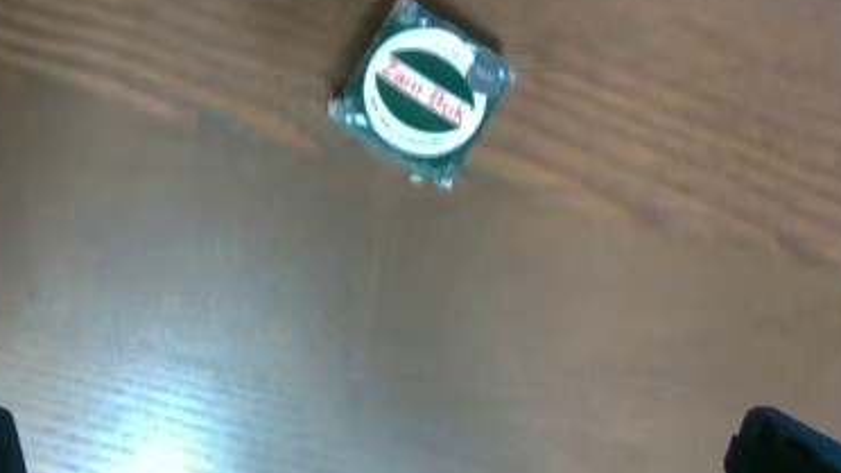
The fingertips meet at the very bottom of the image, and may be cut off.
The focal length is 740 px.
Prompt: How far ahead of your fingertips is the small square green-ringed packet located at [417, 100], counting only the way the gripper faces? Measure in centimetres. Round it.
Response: 24 cm

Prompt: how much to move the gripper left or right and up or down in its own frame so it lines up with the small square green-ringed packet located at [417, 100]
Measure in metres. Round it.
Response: 0.02 m right / 0.03 m down

